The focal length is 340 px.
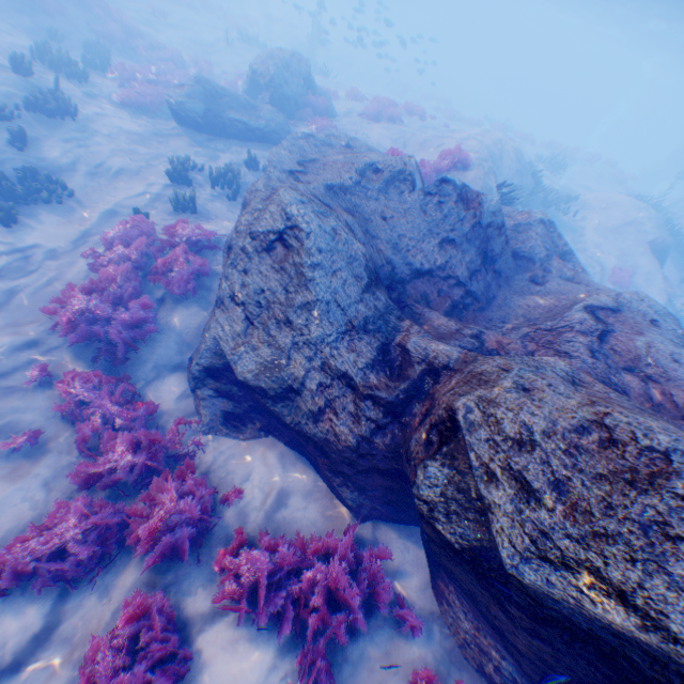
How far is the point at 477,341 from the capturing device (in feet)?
19.0

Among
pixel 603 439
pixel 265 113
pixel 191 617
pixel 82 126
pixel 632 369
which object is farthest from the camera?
pixel 265 113

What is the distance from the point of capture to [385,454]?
487 cm

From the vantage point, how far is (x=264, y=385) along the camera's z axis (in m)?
5.65

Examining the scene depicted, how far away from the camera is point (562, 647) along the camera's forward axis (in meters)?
2.88

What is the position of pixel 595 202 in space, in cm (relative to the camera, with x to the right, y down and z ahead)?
(1576, -866, 2123)

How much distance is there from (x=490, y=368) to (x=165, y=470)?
5.19 meters

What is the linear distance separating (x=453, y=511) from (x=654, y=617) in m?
1.49

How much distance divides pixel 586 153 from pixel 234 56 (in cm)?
3291

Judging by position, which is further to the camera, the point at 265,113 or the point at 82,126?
the point at 265,113

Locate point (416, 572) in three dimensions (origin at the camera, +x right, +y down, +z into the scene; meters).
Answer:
(1.10, 3.43, 5.09)

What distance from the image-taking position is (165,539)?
456cm

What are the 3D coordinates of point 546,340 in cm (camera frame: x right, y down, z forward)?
(345, -3, 576)

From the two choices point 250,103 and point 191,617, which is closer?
point 191,617

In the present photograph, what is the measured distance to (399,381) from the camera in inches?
201

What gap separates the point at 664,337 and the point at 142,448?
356 inches

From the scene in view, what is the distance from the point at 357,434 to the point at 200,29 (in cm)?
3376

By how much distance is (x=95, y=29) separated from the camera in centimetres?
1834

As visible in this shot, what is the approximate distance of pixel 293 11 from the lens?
4709 centimetres

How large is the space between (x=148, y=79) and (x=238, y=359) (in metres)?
18.5

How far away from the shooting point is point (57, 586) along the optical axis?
180 inches

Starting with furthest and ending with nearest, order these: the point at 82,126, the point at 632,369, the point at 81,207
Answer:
the point at 82,126
the point at 81,207
the point at 632,369

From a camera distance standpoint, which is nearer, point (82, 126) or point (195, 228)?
point (195, 228)
